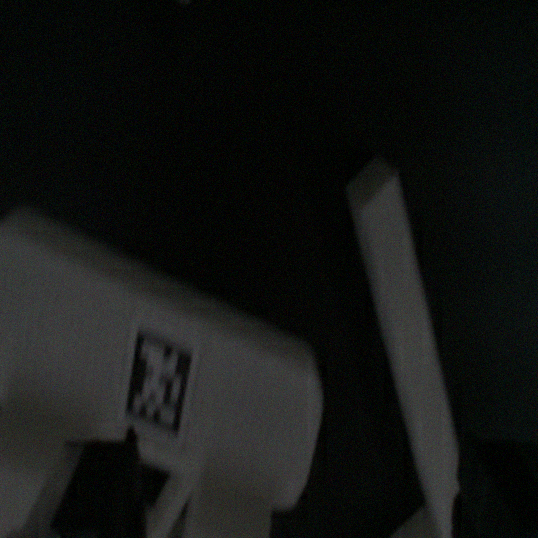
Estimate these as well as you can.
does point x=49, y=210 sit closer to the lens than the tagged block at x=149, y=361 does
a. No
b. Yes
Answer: a
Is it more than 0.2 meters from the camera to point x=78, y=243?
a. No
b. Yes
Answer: a
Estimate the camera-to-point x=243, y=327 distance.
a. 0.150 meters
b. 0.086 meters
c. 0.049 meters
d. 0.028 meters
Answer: a
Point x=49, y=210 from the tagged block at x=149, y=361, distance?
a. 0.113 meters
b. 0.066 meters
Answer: a
